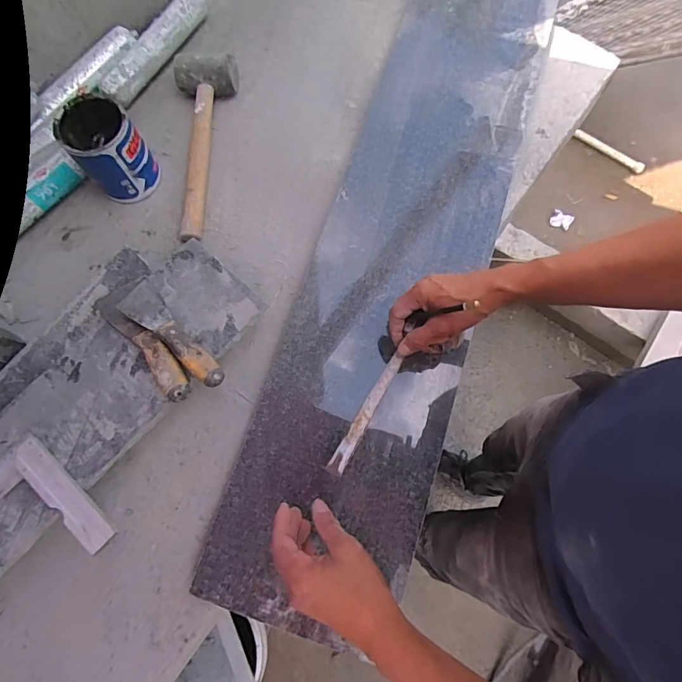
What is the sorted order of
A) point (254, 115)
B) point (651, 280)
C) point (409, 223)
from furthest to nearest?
point (254, 115) > point (409, 223) > point (651, 280)

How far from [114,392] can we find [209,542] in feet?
0.75

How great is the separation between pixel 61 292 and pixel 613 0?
6.482 ft

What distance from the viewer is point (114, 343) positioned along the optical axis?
0.56 meters

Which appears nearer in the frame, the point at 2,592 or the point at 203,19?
the point at 2,592

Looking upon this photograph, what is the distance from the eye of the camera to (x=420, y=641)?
36.7 centimetres

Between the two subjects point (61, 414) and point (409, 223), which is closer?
point (61, 414)

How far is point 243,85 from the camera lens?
2.535ft

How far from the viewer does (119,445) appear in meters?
0.54

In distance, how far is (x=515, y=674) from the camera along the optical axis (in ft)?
3.87

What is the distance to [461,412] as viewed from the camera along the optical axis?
4.576ft

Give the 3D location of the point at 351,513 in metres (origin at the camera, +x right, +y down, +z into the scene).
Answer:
(0.014, 0.226, 0.565)

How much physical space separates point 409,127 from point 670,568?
2.251 ft

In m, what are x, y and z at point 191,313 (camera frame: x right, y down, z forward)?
(-0.201, -0.037, 0.578)

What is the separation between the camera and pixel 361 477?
1.894 ft

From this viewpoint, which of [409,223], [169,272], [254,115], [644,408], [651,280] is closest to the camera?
[644,408]

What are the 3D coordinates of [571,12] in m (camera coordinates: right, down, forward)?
(0.872, -1.241, 1.630)

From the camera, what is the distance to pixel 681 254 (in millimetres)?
366

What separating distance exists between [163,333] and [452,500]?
1.06 m

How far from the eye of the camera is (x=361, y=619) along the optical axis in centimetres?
38.3

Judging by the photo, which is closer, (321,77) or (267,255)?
(267,255)

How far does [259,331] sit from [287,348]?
63 mm

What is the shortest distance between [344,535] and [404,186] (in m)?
0.52
